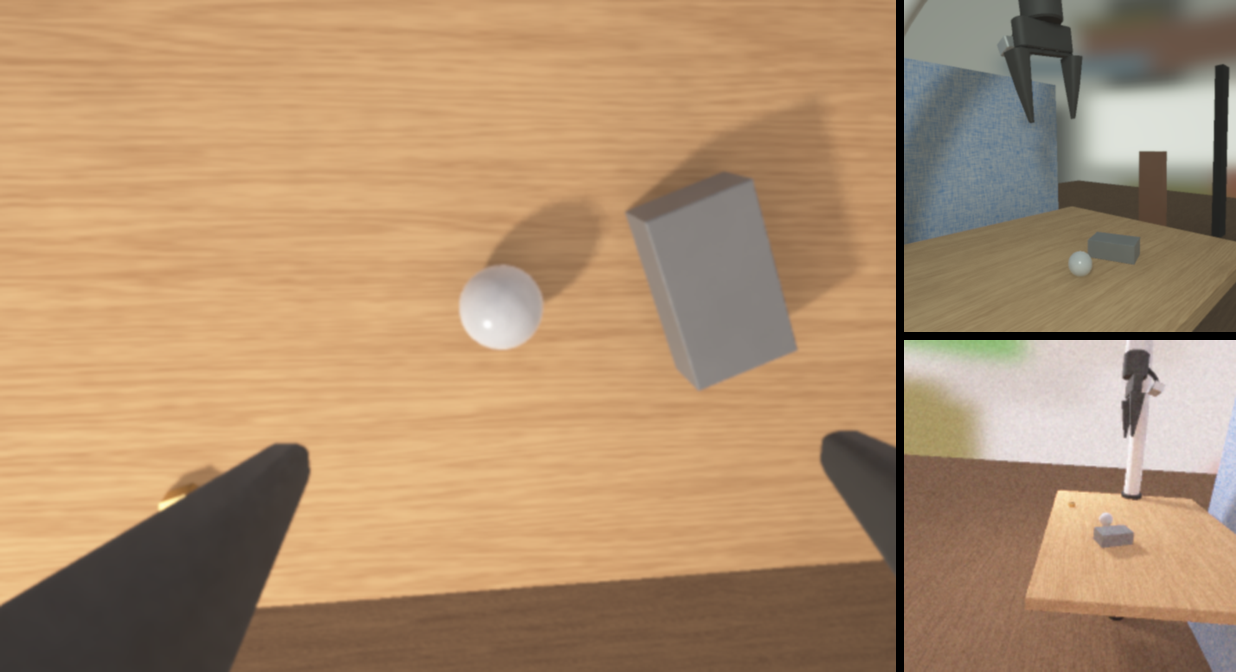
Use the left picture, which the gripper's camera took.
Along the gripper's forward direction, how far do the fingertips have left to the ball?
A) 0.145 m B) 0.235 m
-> B)
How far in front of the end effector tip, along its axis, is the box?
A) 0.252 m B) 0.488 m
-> A)
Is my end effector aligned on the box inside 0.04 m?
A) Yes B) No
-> B)
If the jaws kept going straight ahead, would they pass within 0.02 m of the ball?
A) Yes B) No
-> B)
